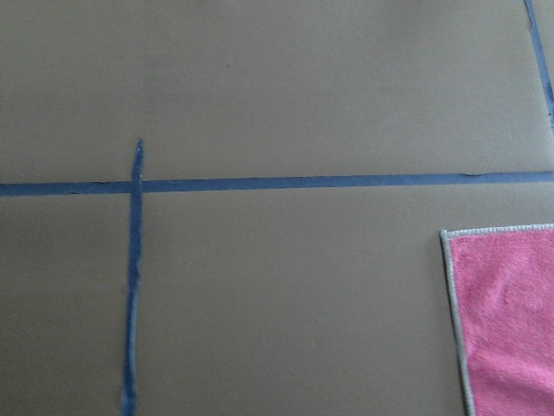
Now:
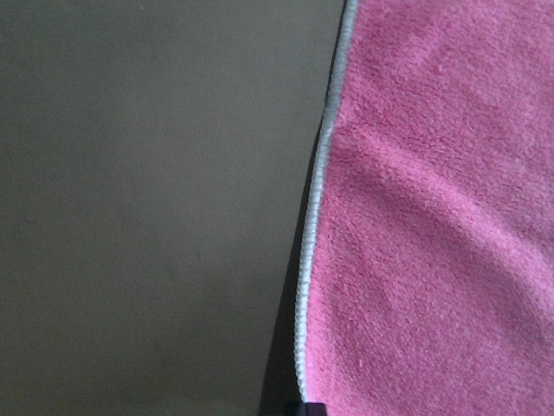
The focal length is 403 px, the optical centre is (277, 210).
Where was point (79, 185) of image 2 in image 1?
out of view
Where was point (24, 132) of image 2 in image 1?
[259, 400]
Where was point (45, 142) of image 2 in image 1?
[271, 402]
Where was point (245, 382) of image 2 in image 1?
out of view
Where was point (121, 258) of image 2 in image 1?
out of view
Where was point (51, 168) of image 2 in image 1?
out of view
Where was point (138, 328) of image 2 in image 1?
out of view
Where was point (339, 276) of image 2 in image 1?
out of view
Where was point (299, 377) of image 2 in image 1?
out of view
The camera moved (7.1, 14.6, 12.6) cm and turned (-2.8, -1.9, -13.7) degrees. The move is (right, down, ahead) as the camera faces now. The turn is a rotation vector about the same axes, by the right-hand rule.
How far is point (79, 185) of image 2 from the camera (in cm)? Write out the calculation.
In image 1: out of view, so can't triangulate
Estimated depth: about 16.7 cm
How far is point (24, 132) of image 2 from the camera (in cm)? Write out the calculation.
In image 1: (259, 400)
Lens distortion: small
Corrected for the turn = (259, 400) rotated by (2.8, 1.9, 13.7) degrees = (231, 368)
Parallax in y = 368 - 132 = 236 px
Pixels from centre = 368 - 210 = 158 px
Depth = (focal length * move down - pixels from centre * move ahead) / parallax = (403 * 14.6 - 158 * 12.6) / 236 = (5883.8 - 1990.8) / 236 = 3893 / 236 = 16.5 cm
